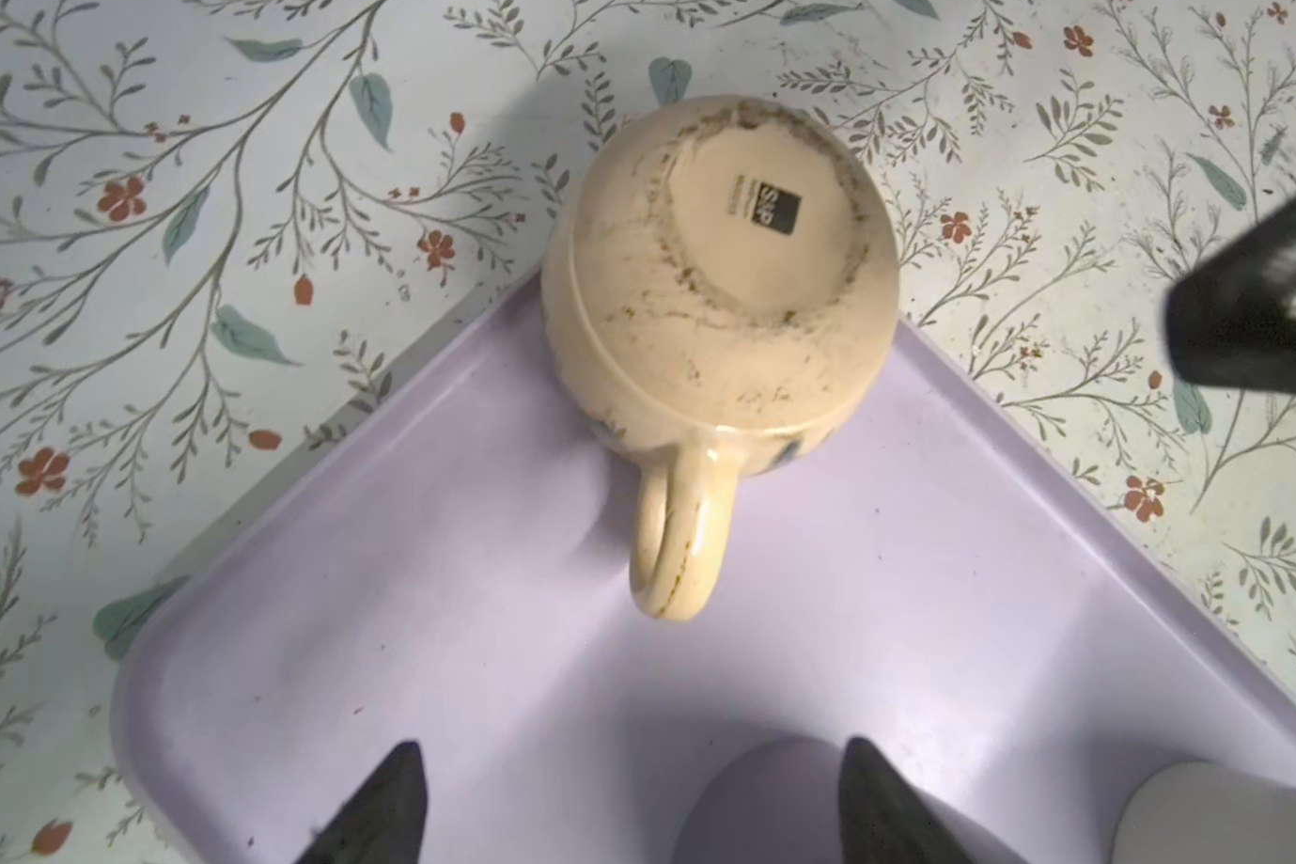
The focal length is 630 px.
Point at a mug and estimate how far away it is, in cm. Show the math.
Position in the image: (720, 267)
Endpoints: (554, 230), (823, 438)
Size in the image = sqrt((823 - 554)**2 + (438 - 230)**2) = 340 px
True size ~ 8.5 cm
Depth = focal length * true size / size in the image = 630 * 8.5 / 340 = 15.8 cm
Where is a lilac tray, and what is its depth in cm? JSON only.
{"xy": [940, 608], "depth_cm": 22.7}
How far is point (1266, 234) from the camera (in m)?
0.090
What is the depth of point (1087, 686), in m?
0.228
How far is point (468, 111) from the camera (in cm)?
24.8
